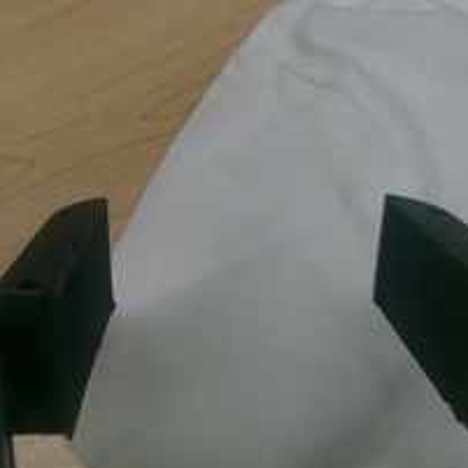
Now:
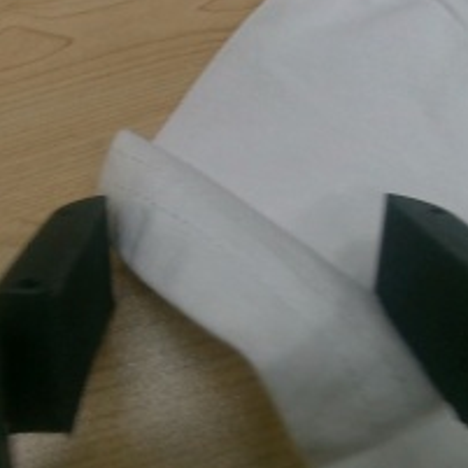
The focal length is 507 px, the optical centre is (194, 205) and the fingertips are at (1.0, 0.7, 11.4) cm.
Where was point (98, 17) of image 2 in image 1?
[57, 136]
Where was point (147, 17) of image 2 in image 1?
[99, 131]
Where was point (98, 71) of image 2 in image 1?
[59, 188]
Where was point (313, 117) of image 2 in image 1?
[243, 213]
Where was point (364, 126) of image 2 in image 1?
[286, 219]
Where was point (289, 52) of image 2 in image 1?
[221, 151]
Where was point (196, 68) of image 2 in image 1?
[145, 175]
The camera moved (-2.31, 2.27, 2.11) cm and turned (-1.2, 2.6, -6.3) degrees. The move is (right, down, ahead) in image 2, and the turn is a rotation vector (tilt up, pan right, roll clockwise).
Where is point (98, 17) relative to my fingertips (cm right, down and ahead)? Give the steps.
In image 1: (57, 136)
Lens distortion: small
With the camera's turn undone = (57, 136) rotated by (1.2, -2.6, 6.3) degrees = (41, 108)
Shift in y = 108 - 17 = 91 px
Pixels from centre = 108 - 205 = -97 px
Depth = (focal length * move down - pixels from centre * move ahead) / shift = (507 * 2.27 - (-97) * 2.11) / 91 = (1150.89 - (-204.67)) / 91 = 1355.56 / 91 = 14.9 cm
Right of the camera = (x - centre x) * depth / focal length = (98 - 194) * 14.9 / 507 = -2.8 cm
Down from the camera = (y - centre y) * depth / focal length = (17 - 205) * 14.9 / 507 = -5.5 cm
From the fingertips = (right, down, depth) - fingertips = (-2.8, -5.5, 14.9) - (1.0, 0.7, 11.4) = (-3.8, -6.2, 3.5) cm
Would the fingertips close on that exact spot? no
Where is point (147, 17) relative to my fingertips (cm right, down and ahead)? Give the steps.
In image 1: (99, 131)
Lens distortion: small
With the camera's turn undone = (99, 131) rotated by (1.2, -2.6, 6.3) degrees = (84, 108)
Shift in y = 108 - 17 = 91 px
Pixels from centre = 108 - 205 = -97 px
Depth = (focal length * move down - pixels from centre * move ahead) / shift = (507 * 2.27 - (-97) * 2.11) / 91 = (1150.89 - (-204.67)) / 91 = 1355.56 / 91 = 14.9 cm
Right of the camera = (x - centre x) * depth / focal length = (147 - 194) * 14.9 / 507 = -1.4 cm
Down from the camera = (y - centre y) * depth / focal length = (17 - 205) * 14.9 / 507 = -5.5 cm
From the fingertips = (right, down, depth) - fingertips = (-1.4, -5.5, 14.9) - (1.0, 0.7, 11.4) = (-2.4, -6.2, 3.5) cm
Would the fingertips close on that exact spot? no
